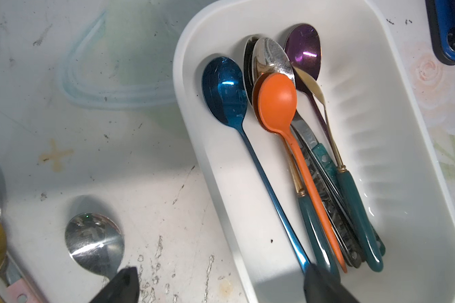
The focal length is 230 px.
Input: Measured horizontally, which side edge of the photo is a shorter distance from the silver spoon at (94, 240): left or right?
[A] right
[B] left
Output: [B] left
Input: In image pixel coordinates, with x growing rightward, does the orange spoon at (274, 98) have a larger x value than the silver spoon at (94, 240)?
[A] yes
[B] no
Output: [A] yes
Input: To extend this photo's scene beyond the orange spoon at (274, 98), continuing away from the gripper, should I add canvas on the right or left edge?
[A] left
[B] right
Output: [B] right
